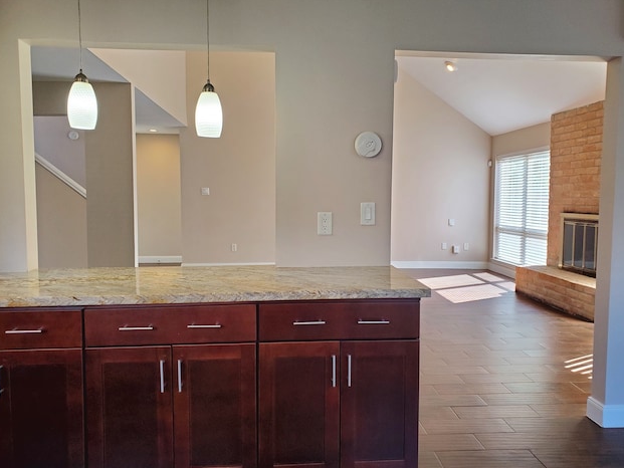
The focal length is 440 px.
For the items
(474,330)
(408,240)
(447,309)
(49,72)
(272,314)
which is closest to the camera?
(272,314)

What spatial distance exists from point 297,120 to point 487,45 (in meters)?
1.09

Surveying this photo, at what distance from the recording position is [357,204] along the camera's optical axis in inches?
96.0

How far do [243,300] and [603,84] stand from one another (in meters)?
4.98

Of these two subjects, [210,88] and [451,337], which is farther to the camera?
[451,337]

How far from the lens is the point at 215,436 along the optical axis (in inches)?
73.3

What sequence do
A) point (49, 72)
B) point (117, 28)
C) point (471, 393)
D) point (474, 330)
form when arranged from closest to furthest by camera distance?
point (117, 28)
point (471, 393)
point (49, 72)
point (474, 330)

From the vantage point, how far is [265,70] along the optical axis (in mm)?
7404

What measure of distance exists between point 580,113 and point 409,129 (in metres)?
3.10

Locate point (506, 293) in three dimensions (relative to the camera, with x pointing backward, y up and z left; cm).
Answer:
(-622, -84, -274)

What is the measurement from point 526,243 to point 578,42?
5211 mm

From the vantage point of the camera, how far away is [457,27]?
236 centimetres

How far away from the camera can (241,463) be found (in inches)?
73.7

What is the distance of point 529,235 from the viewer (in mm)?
6980

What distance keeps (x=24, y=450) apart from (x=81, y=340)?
1.65ft

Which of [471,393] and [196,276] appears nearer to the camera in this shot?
[196,276]

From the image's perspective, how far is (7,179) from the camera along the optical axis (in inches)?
89.3

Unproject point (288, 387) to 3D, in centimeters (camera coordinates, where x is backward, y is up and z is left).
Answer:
(-187, -65, 10)

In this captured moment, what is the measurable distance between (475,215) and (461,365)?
5210 millimetres

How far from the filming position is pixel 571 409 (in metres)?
2.80

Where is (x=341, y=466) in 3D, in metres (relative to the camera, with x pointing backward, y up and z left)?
(-1.90, -1.00, -0.13)

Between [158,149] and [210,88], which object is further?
[158,149]

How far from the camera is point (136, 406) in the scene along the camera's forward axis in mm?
1823
